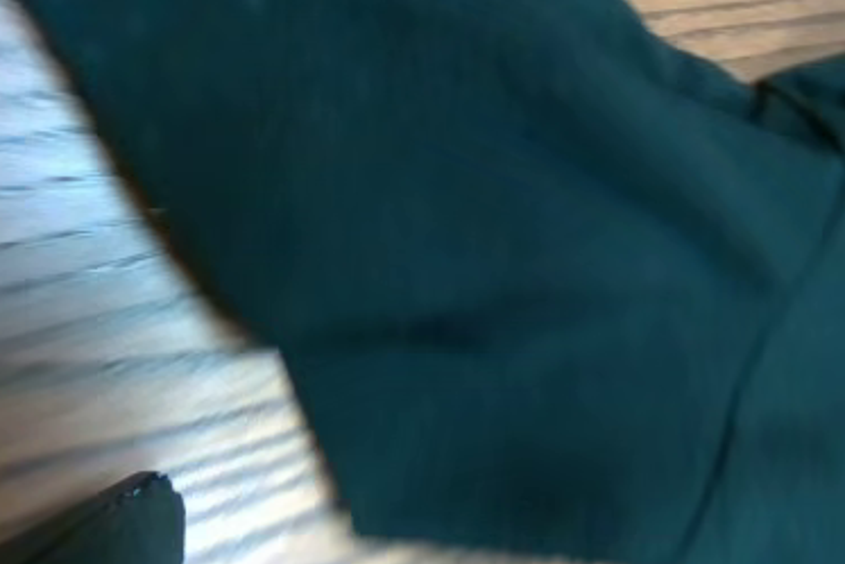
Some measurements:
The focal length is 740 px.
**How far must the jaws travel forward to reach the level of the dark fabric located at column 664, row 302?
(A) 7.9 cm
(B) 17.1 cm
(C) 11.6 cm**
(A)

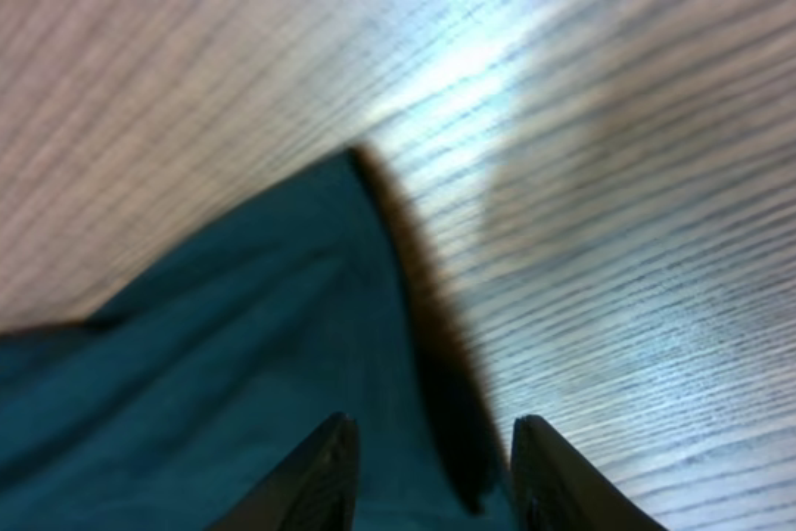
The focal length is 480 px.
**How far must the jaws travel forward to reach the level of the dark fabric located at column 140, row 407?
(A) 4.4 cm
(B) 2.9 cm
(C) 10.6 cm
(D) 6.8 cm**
(C)

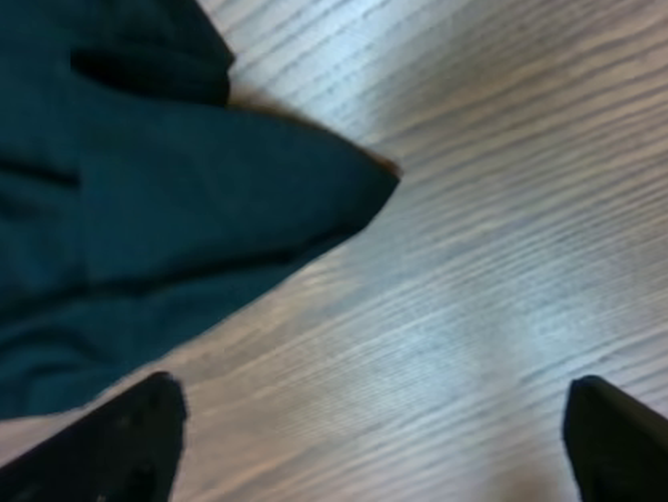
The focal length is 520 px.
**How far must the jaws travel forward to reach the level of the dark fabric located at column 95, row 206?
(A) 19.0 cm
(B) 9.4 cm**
(A)

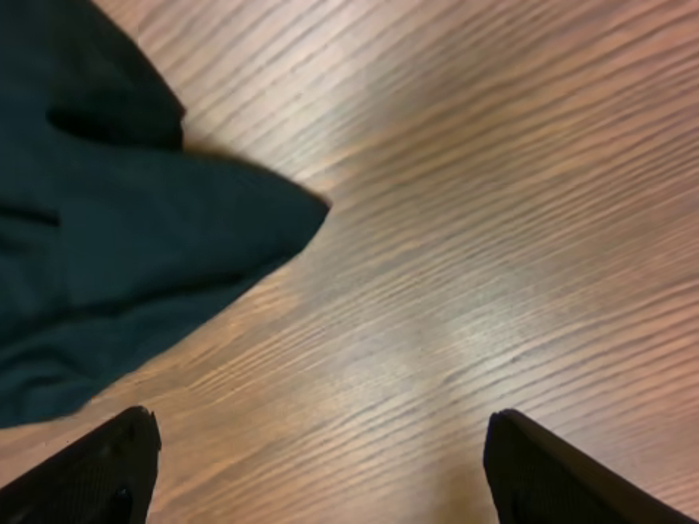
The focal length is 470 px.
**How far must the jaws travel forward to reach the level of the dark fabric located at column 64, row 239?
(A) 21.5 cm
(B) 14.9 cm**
(A)

